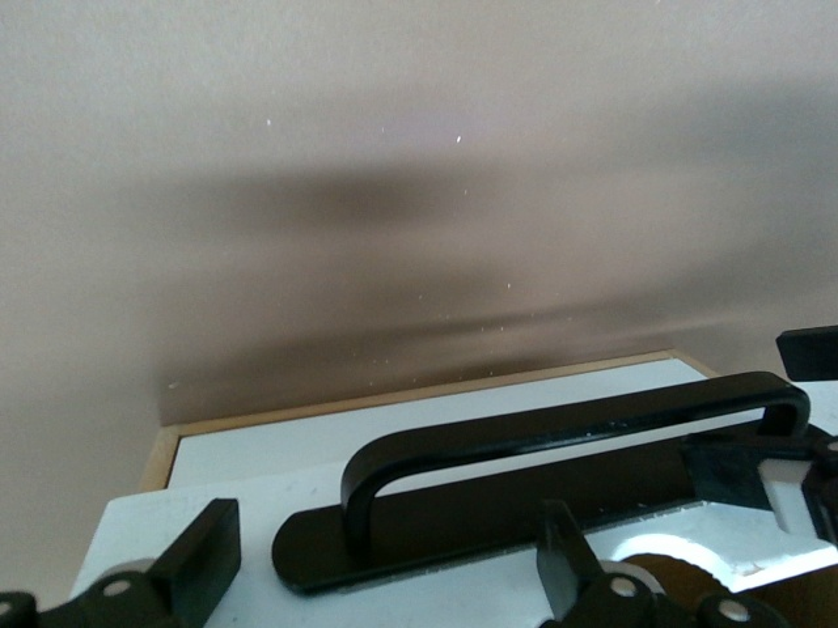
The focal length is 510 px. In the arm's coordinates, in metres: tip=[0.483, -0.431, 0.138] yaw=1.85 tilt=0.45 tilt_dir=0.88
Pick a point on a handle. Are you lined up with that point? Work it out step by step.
Handle: at (563, 438)
Spot straight below the gripper: (391, 511)
Error right in the picture: about 0.049 m
Error up in the picture: about 0.032 m
Picture right, in the arm's axes = (cos(yaw), sin(yaw)) = (cos(1.85), sin(1.85)) = (-0.276, 0.961)
Picture up, in the arm's axes = (-sin(yaw), cos(yaw)) = (-0.961, -0.276)
Move = error right * picture right + error up * picture up = 0.049 * (-0.276, 0.961) + 0.032 * (-0.961, -0.276) = (-0.044, 0.038) m
Target = tip + move = (0.483, -0.431) + (-0.044, 0.038) = (0.439, -0.393) m
Length of the move = sqrt((-0.044)^2 + 0.038^2) = 0.058 m
Lined up (within 0.02 m)? 0.058 >= 0.02, so no
